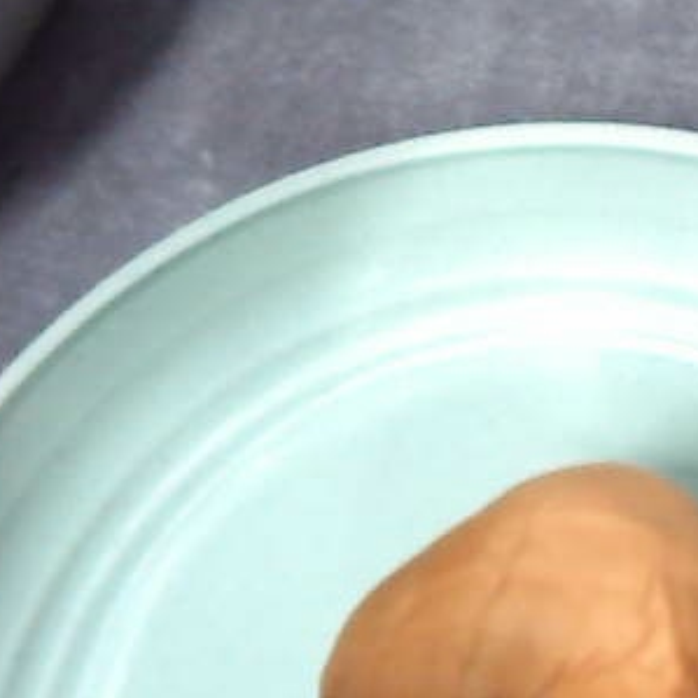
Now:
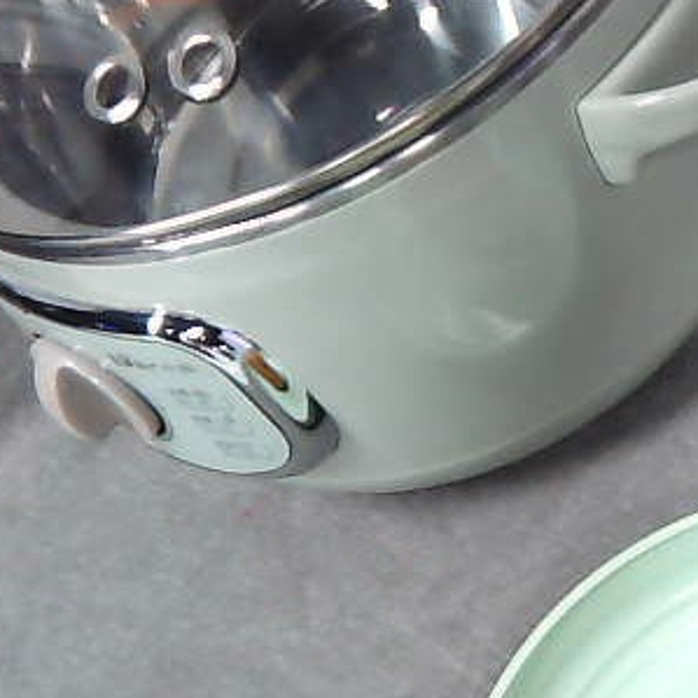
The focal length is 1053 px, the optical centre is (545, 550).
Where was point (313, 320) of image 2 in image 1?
out of view
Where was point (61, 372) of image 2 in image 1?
out of view
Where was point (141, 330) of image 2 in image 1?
out of view
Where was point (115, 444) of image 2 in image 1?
out of view
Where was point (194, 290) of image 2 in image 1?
out of view
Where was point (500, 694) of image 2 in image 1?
out of view
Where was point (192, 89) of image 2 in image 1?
out of view
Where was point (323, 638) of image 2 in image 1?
out of view
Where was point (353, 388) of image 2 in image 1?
out of view
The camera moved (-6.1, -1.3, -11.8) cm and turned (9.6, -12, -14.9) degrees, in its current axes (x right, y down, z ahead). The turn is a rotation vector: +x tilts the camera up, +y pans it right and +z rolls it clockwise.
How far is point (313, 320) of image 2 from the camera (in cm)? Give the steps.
Match in image 1: out of view, so can't triangulate
Depth by eye ≈ 24.8 cm
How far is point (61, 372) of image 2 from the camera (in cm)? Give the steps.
Match in image 1: out of view, so can't triangulate
Depth by eye ≈ 27.2 cm
